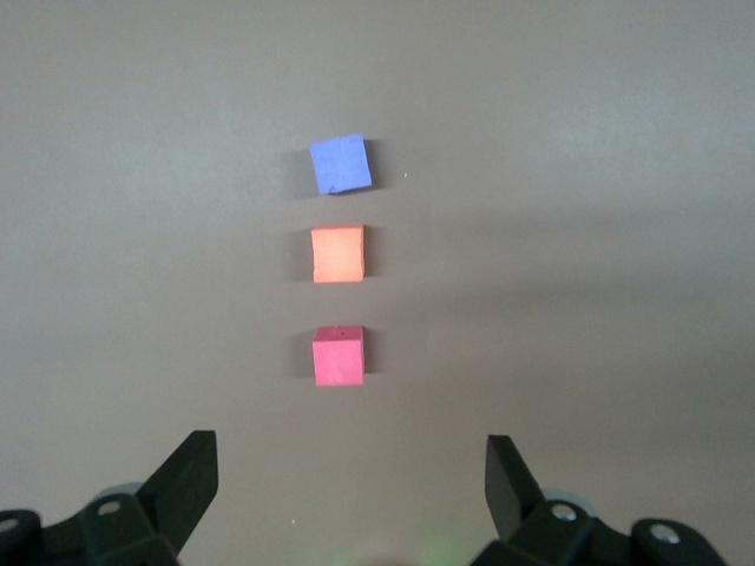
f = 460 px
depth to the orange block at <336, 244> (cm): 54.3
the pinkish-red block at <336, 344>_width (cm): 6.1
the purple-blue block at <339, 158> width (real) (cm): 5.9
